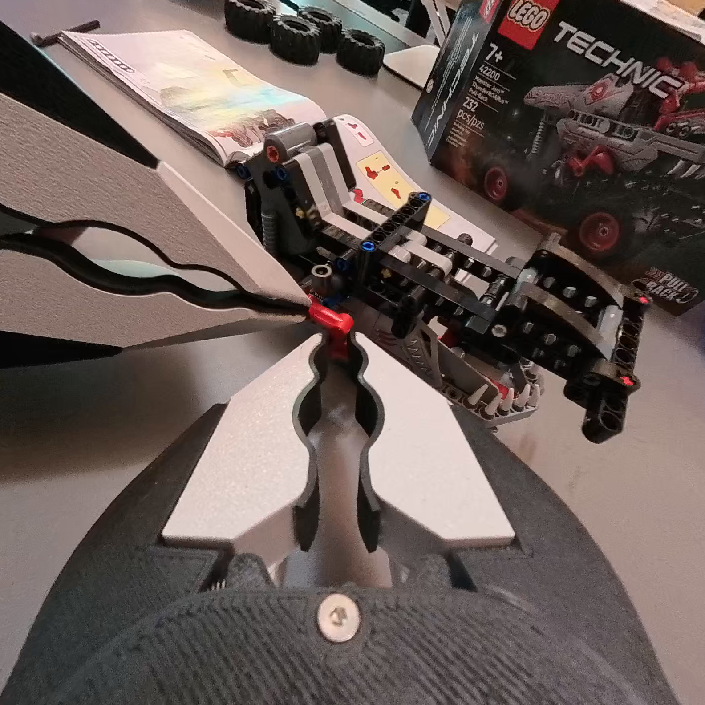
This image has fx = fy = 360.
Answer this for the image: the point at (489,525) closer to the camera than the point at (269,175)?
Answer: Yes
distance from the point at (438,141) to the point at (269,175)? Give it in mm.
Answer: 252 mm
So how far away from us is the half-built truck chassis @ (443,283) in this picture? Give it in mm.
Answer: 141 mm
which is nearer, the point at (438,141) or the point at (496,498)
Answer: The point at (496,498)
The point at (22,336) — depth? Give it in mm.
Answer: 103 mm
Which one is closer to the lens, the point at (213,236) or the point at (102,88), in this image?
Answer: The point at (213,236)
What's the length of the vector from the point at (213,236) to the half-built truck chassis @ (443,283)? Give it in mm.
Answer: 84 mm
Estimate the distance that separates the point at (489,525) and the point at (22,336). Give it in mm.
Answer: 134 mm
